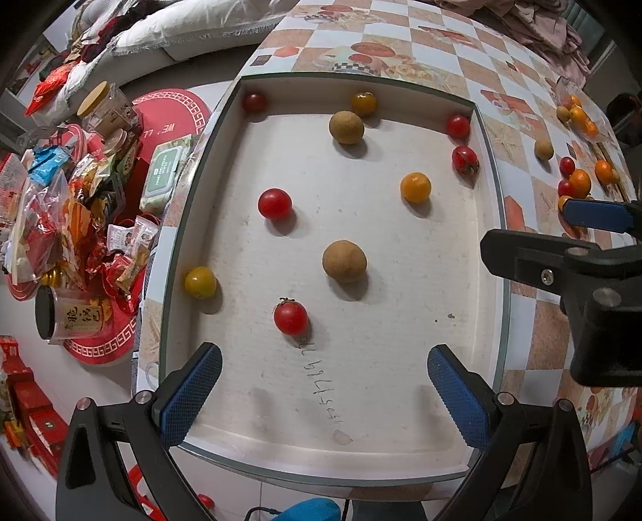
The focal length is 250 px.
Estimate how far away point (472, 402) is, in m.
0.064
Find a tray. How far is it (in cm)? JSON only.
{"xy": [342, 406], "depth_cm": 14.4}
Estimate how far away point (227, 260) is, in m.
0.163
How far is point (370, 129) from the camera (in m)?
0.179
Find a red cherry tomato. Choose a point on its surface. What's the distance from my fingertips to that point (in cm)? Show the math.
Where the fingertips would meet: pixel (323, 338), depth: about 13.1 cm
Red cherry tomato: pixel (275, 203), depth: about 14.9 cm
Ahead = object depth - fingertip depth = 14.9 - 13.1 = 1.8 cm
Right of the fingertips: about -3.0 cm
Down from the fingertips: about -7.9 cm
Distance = sqrt(ahead^2 + right^2 + down^2) = sqrt(1.8^2 + (-3.0)^2 + (-7.9)^2) = 8.6 cm
